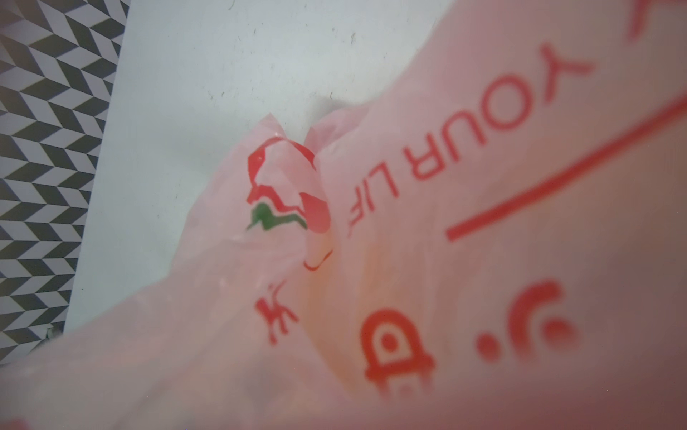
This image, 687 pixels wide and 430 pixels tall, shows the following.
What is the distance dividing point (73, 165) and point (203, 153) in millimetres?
280

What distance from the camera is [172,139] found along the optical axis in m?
0.221

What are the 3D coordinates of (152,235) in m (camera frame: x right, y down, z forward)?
(-0.200, 0.016, 0.233)

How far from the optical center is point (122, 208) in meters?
0.268

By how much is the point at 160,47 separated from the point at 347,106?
241 millimetres

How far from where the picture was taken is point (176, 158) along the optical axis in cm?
21.6

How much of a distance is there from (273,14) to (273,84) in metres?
0.045

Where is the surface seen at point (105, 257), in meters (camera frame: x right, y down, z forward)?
(-0.300, 0.043, 0.284)

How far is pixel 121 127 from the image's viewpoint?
0.286 m

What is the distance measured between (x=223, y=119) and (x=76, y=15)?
0.980ft

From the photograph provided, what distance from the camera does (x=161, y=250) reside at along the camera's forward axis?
225 millimetres

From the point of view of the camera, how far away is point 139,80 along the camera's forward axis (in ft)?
0.865

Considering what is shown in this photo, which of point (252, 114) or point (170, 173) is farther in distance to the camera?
point (170, 173)

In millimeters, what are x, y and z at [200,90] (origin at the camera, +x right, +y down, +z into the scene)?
(-132, -101, 202)

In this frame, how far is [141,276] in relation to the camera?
0.787 ft

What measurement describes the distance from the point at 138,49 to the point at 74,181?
195 mm

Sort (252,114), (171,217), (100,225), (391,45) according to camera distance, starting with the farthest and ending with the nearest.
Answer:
1. (100,225)
2. (171,217)
3. (252,114)
4. (391,45)

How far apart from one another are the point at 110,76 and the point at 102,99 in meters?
0.031

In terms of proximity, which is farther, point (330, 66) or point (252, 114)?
point (252, 114)

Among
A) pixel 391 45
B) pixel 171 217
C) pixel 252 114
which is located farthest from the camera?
pixel 171 217

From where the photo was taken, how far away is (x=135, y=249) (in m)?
0.250

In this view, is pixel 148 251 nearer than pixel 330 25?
No

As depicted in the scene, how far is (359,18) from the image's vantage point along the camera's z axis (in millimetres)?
136
